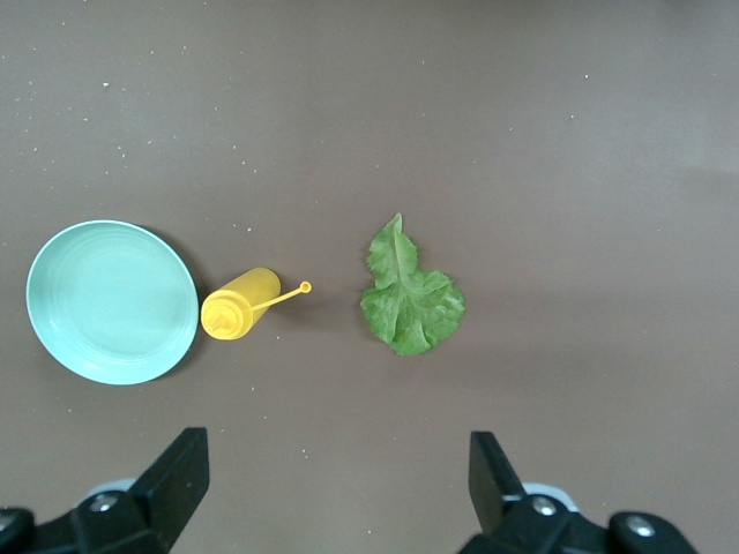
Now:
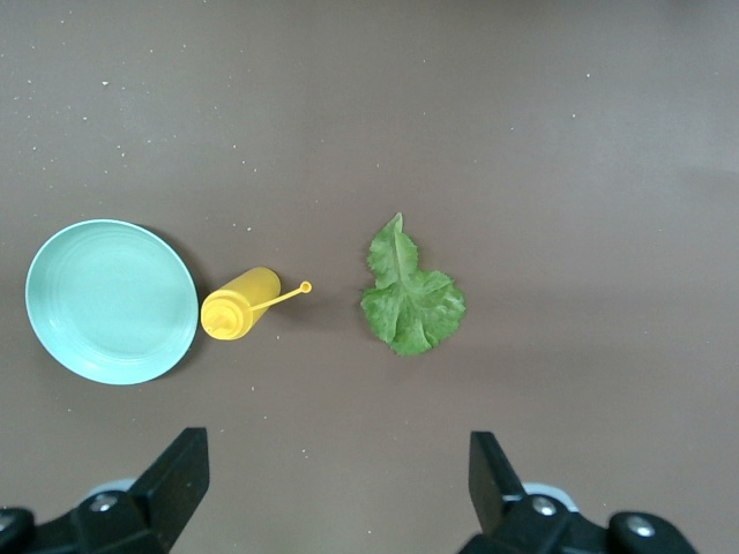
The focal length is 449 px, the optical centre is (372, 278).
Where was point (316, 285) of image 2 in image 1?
[316, 285]
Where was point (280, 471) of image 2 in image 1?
[280, 471]
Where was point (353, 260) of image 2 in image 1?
[353, 260]
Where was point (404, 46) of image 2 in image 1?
[403, 48]
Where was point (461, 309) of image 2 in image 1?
[460, 310]
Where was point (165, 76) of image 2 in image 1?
[166, 78]
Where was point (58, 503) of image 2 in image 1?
[58, 503]
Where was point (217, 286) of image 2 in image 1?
[217, 287]
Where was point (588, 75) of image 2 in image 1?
[586, 76]
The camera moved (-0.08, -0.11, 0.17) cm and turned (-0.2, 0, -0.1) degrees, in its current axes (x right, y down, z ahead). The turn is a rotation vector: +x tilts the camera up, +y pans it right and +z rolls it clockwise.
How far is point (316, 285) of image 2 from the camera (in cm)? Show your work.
Same point in image 1: (316, 285)
Lens distortion: small
Without the rotation = (316, 285) rotated by (0.2, 0, 0.1) degrees = (316, 283)
Parallax in y = 283 - 285 = -2 px, too small to triangulate
Depth ~ 54.2 cm
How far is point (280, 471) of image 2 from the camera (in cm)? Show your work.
Same point in image 1: (280, 471)
Lens distortion: small
Without the rotation = (280, 471) rotated by (0.2, 0, 0.1) degrees = (280, 469)
Parallax in y = 469 - 471 = -2 px, too small to triangulate
Depth ~ 58.7 cm
